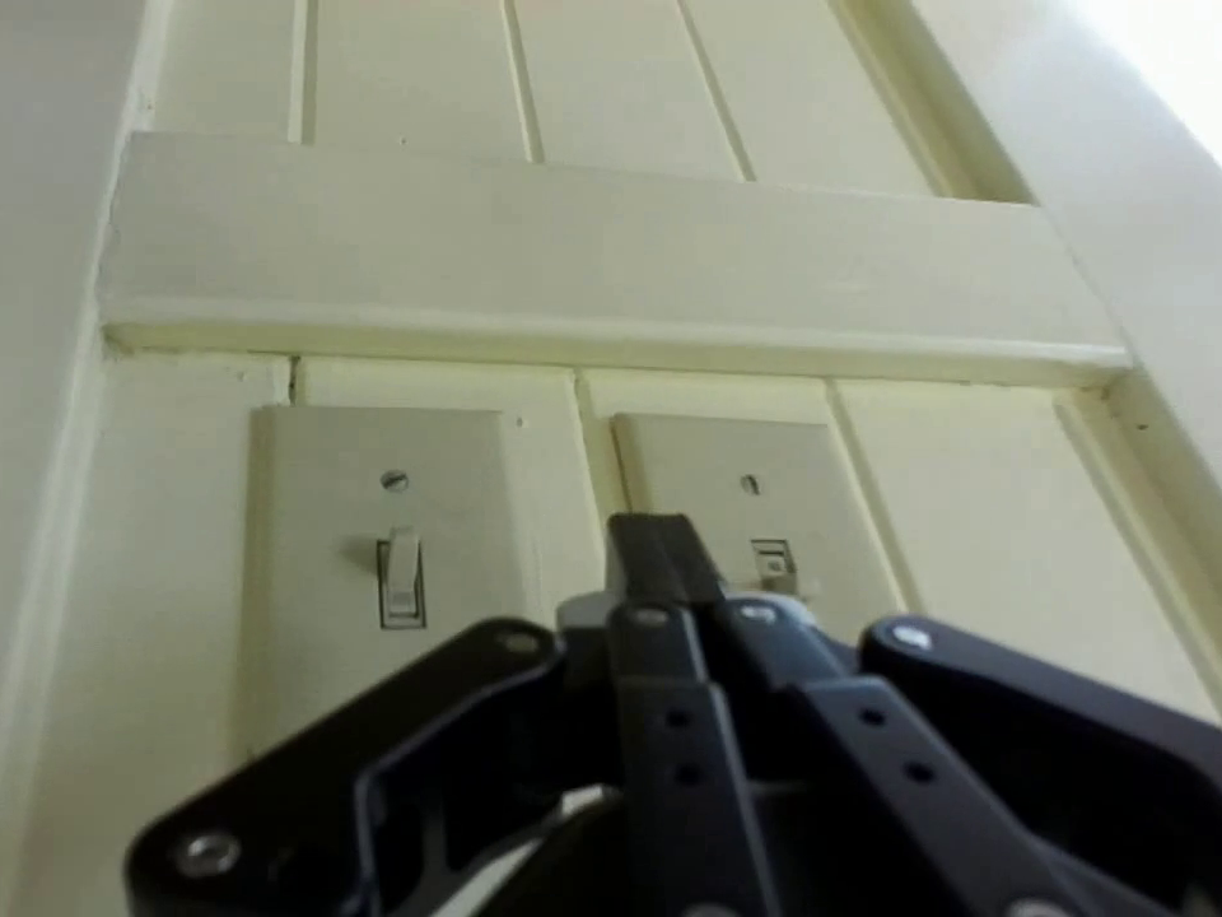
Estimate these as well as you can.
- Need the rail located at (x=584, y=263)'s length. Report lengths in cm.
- ~30.7 centimetres
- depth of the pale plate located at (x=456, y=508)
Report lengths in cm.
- ~23.4 centimetres
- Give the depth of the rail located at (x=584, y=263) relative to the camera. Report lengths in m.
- ~0.278 metres
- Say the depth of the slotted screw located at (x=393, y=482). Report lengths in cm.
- ~23.6 centimetres
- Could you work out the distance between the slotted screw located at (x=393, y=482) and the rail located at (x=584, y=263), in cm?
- ~9.4 centimetres
